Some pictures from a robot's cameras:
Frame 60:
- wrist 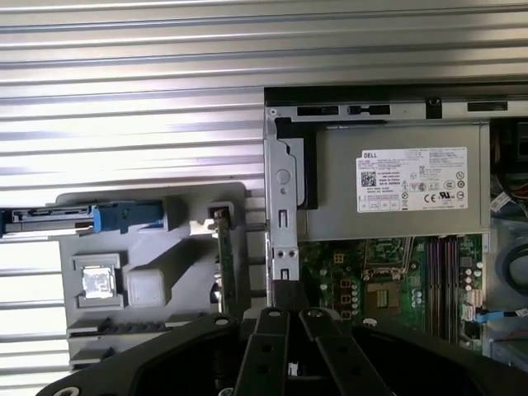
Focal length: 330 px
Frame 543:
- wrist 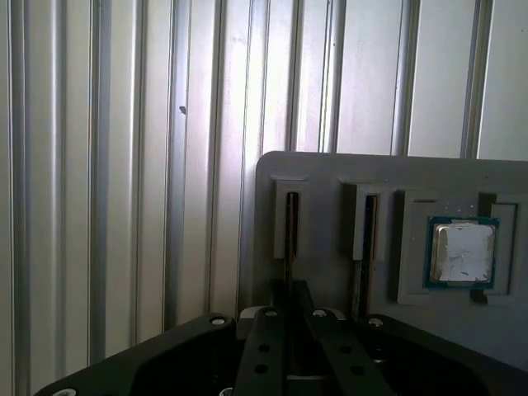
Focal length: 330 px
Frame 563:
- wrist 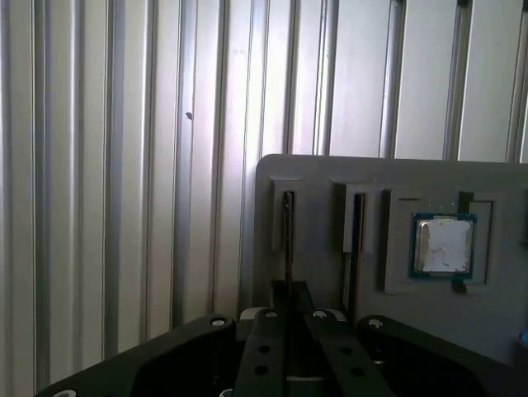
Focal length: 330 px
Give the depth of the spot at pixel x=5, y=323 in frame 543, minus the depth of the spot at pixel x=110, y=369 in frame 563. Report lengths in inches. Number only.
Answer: 3.6
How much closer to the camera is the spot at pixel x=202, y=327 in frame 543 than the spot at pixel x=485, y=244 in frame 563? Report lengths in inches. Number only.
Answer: 2.9
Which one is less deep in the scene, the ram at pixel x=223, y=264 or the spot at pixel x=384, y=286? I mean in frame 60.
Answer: ram at pixel x=223, y=264
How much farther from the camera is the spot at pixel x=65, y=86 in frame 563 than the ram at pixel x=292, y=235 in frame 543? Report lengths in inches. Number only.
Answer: 1.0
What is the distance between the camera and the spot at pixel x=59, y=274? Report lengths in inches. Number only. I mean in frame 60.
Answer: 15.0
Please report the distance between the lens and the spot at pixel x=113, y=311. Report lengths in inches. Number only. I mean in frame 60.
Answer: 14.7
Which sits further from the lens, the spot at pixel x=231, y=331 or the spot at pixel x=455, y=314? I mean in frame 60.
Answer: spot at pixel x=455, y=314
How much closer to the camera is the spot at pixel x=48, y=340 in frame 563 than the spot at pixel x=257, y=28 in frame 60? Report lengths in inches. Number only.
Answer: 6.9
